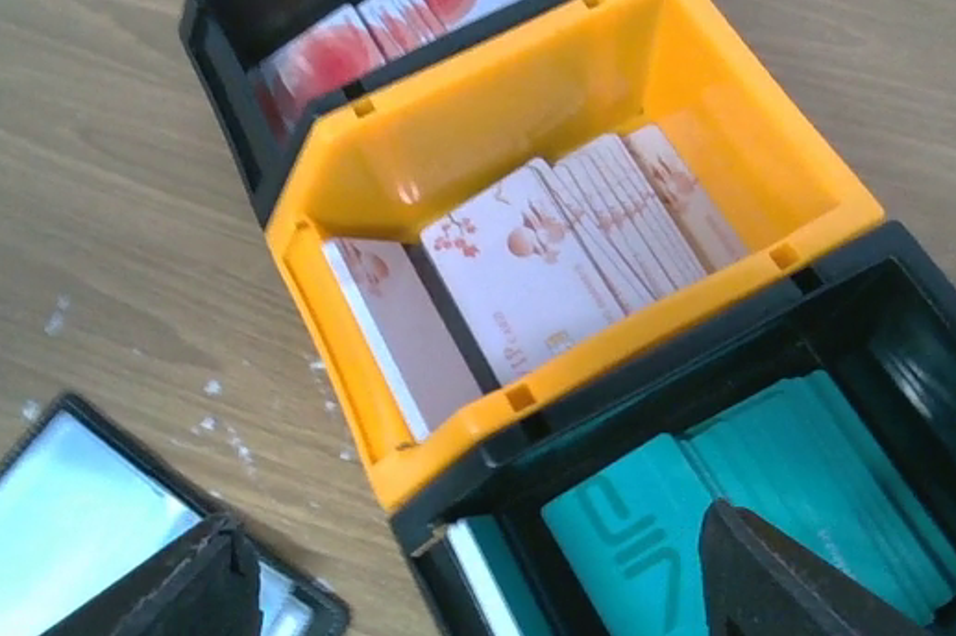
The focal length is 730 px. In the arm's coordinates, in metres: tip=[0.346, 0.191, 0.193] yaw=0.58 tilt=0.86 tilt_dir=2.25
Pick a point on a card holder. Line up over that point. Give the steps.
Card holder: at (318, 614)
Spot straight below the gripper: (536, 582)
Offset right in the picture ≈ -0.080 m
Offset up in the picture ≈ -0.010 m
Picture right, in the arm's axes = (cos(yaw), sin(yaw)) = (cos(0.58), sin(0.58)) = (0.836, 0.548)
Picture up, in the arm's axes = (-sin(yaw), cos(yaw)) = (-0.548, 0.836)
Move = offset right * picture right + offset up * picture up = -0.080 * (0.836, 0.548) + (-0.010) * (-0.548, 0.836) = (-0.061, -0.052) m
Goal = tip + move = (0.346, 0.191) + (-0.061, -0.052) = (0.285, 0.139) m
Distance to move = sqrt((-0.061)^2 + (-0.052)^2) = 0.080 m
Already lined up (within 0.02 m)? 0.080 >= 0.02, so no
